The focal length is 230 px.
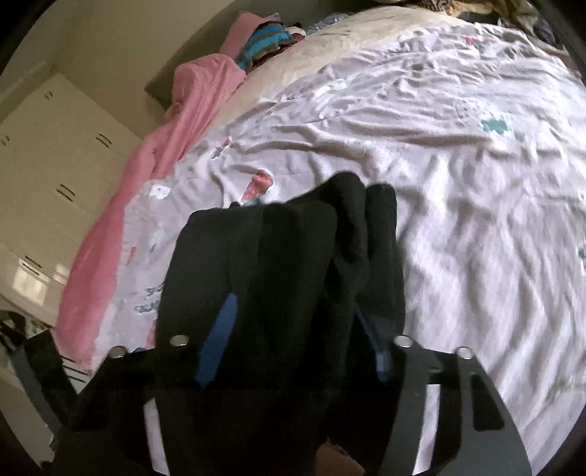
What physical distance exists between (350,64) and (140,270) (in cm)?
58.6

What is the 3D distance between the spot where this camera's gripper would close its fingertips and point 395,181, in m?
0.12

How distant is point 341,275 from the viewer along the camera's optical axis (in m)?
0.12

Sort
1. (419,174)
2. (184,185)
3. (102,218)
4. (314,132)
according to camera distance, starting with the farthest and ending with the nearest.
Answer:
(102,218) → (184,185) → (314,132) → (419,174)

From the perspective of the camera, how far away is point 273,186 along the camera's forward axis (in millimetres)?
264

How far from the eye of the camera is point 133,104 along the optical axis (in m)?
1.70

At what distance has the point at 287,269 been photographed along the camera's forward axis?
0.405 ft

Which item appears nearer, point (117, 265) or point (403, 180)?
point (403, 180)

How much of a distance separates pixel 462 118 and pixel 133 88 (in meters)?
2.73

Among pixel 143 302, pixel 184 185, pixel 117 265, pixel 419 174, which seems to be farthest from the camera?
pixel 117 265

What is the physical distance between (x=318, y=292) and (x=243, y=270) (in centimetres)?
5.4

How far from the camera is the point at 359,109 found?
9.40 inches

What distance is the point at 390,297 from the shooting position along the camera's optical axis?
112 mm

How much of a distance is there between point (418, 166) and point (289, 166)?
0.514 feet

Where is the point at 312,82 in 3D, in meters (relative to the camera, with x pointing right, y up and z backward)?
(0.041, 0.310, -0.361)

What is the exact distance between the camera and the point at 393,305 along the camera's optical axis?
0.11 m

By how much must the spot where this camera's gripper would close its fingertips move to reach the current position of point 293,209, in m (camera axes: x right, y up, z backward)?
(0.001, 0.056, -0.010)

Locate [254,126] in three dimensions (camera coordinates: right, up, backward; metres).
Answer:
(-0.074, 0.231, -0.413)

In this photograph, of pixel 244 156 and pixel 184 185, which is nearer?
pixel 244 156

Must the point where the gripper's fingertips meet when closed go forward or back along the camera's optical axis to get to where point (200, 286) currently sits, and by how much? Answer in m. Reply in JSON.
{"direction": "forward", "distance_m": 0.026}

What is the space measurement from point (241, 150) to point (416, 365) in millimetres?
404

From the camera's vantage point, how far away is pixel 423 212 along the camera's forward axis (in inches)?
5.49

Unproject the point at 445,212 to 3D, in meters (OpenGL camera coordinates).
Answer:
(0.108, 0.019, -0.130)

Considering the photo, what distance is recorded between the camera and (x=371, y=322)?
8.8cm

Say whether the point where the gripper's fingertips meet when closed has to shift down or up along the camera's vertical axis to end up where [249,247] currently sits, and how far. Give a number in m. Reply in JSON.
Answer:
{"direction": "up", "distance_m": 0.032}

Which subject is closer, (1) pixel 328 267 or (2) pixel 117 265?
(1) pixel 328 267

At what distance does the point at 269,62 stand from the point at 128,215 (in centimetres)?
109.1
